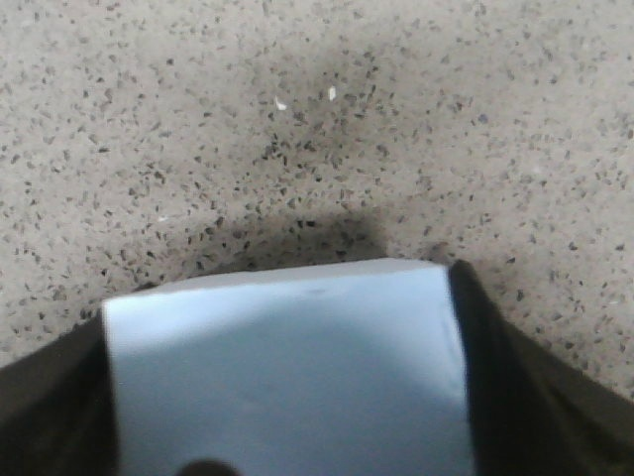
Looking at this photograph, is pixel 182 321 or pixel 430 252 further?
pixel 430 252

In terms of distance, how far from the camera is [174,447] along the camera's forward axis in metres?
0.080

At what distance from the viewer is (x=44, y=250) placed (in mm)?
141

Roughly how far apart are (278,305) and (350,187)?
0.222ft

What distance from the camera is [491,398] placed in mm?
88

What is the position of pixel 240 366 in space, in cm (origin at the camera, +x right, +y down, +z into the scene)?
(-1.3, 2.5, 8.1)

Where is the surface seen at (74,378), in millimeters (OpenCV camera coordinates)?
(-37, 25, 75)

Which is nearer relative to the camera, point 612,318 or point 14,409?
point 14,409

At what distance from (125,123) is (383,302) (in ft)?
0.331

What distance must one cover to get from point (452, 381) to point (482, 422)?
0.59 inches

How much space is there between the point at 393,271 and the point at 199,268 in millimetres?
75

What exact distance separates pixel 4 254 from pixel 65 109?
45mm

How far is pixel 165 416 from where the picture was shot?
8.1cm

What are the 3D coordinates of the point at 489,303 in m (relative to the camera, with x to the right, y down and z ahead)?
(0.034, 0.018, 0.097)

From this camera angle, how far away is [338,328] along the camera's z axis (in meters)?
0.081

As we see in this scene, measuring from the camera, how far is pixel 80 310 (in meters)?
0.140

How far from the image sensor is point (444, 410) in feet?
0.266

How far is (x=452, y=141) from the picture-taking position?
0.144m

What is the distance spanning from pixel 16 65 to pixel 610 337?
19.0cm

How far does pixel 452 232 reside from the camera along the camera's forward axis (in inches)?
5.60
